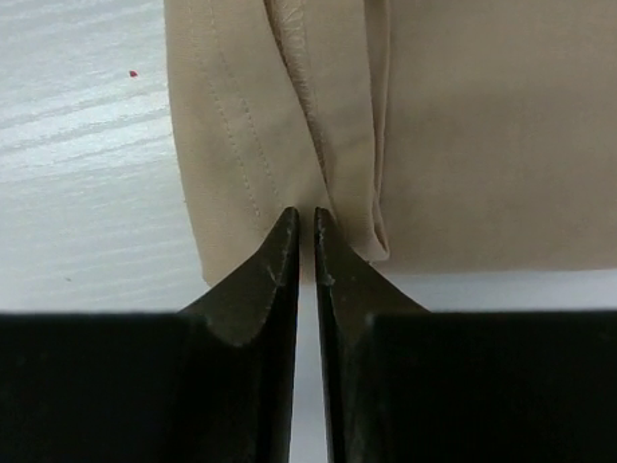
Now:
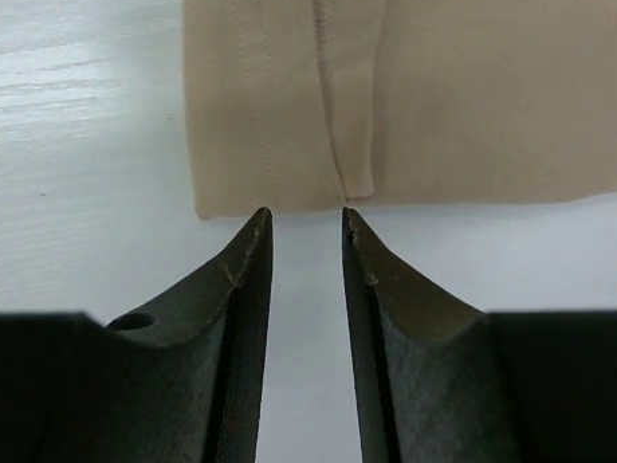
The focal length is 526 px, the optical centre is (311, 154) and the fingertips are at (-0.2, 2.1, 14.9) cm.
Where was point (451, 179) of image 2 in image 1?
[490, 244]
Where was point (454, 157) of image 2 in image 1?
[491, 220]
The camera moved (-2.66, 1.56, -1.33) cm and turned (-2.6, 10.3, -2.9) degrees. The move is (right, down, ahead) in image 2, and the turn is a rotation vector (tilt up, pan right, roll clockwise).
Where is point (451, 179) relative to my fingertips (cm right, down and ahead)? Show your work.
In image 1: (490, 244)
Lens distortion: small
Without the rotation = (490, 244) rotated by (2.6, -10.3, 2.9) degrees = (385, 222)
Shift in x = 385 - 451 = -66 px
Pixels from centre = 385 - 311 = 74 px
Depth = (focal length · move right - pixels from centre · move ahead) / shift = (526 · (-2.66) - 74 · (-1.33)) / (-66) = (-1399.16 - (-98.42)) / (-66) = -1300.74 / (-66) = 19.7 cm
Right of the camera = (x - centre x) · depth / focal length = (451 - 311) · 19.7 / 526 = 5.2 cm
Down from the camera = (y - centre y) · depth / focal length = (179 - 154) · 19.7 / 526 = 0.9 cm
From the fingertips = (right, down, depth) - fingertips = (5.2, 0.9, 19.7) - (-0.2, 2.1, 14.9) = (5.4, -1.2, 4.8) cm
Between the fingers? no
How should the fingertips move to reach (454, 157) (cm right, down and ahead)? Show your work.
In image 1: (491, 220)
Lens distortion: small
Without the rotation = (491, 220) rotated by (2.6, -10.3, 2.9) degrees = (387, 200)
Shift in x = 387 - 454 = -67 px
Pixels from centre = 387 - 311 = 76 px
Depth = (focal length · move right - pixels from centre · move ahead) / shift = (526 · (-2.66) - 76 · (-1.33)) / (-67) = (-1399.16 - (-101.08)) / (-67) = -1298.08 / (-67) = 19.4 cm
Right of the camera = (x - centre x) · depth / focal length = (454 - 311) · 19.4 / 526 = 5.3 cm
Down from the camera = (y - centre y) · depth / focal length = (157 - 154) · 19.4 / 526 = 0.1 cm
From the fingertips = (right, down, depth) - fingertips = (5.3, 0.1, 19.4) - (-0.2, 2.1, 14.9) = (5.5, -2.0, 4.5) cm
Between the fingers? no
